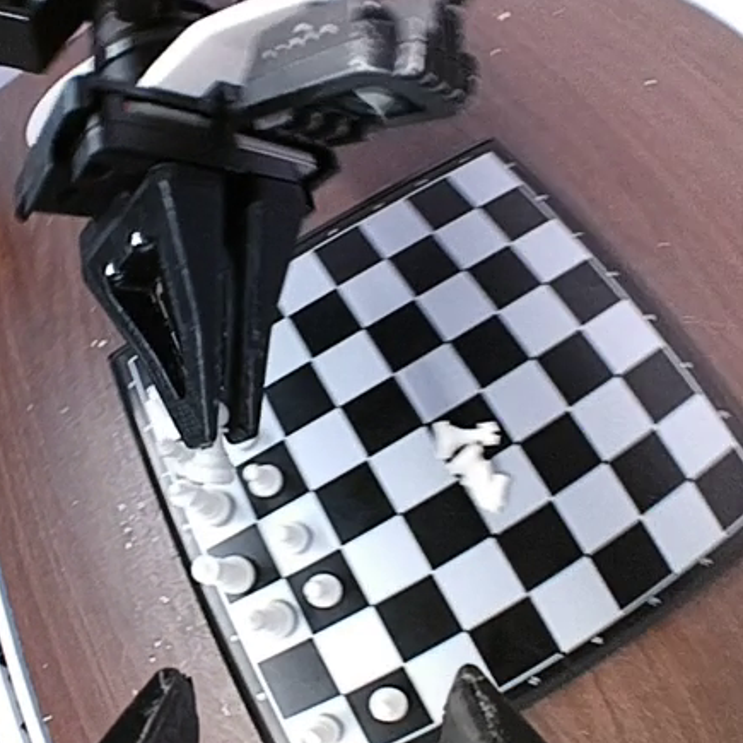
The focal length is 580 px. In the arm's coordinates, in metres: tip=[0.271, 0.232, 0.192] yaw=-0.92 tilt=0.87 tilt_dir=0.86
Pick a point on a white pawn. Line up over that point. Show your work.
White pawn: pixel (233, 576)
Spot straight below the gripper: (405, 656)
Offset right in the picture ~ -0.081 m
Offset up in the picture ~ 0.041 m
Picture right, in the arm's axes = (cos(yaw), sin(yaw)) = (cos(-0.92), sin(-0.92)) = (0.606, -0.796)
Picture up, in the arm's axes = (-sin(yaw), cos(yaw)) = (0.796, 0.606)
Move = offset right * picture right + offset up * picture up = -0.081 * (0.606, -0.796) + 0.041 * (0.796, 0.606) = (-0.016, 0.089) m
Goal = tip + move = (0.271, 0.232) + (-0.016, 0.089) = (0.255, 0.321) m
Length of the move = sqrt((-0.016)**2 + 0.089**2) = 0.090 m
Lined up already (within 0.02 m)? 0.090 >= 0.02, so no
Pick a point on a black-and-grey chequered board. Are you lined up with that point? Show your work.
Black-and-grey chequered board: pixel (448, 303)
Spot straight below the gripper: (405, 656)
Offset right in the picture ~ 0.035 m
Offset up in the picture ~ 0.175 m
Picture right, in the arm's axes = (cos(yaw), sin(yaw)) = (cos(-0.92), sin(-0.92)) = (0.606, -0.796)
Picture up, in the arm's axes = (-sin(yaw), cos(yaw)) = (0.796, 0.606)
Move = offset right * picture right + offset up * picture up = 0.035 * (0.606, -0.796) + 0.175 * (0.796, 0.606) = (0.161, 0.078) m
Goal = tip + move = (0.271, 0.232) + (0.161, 0.078) = (0.432, 0.310) m
Length of the move = sqrt(0.161**2 + 0.078**2) = 0.179 m
Lined up (within 0.02 m)? 0.179 >= 0.02, so no
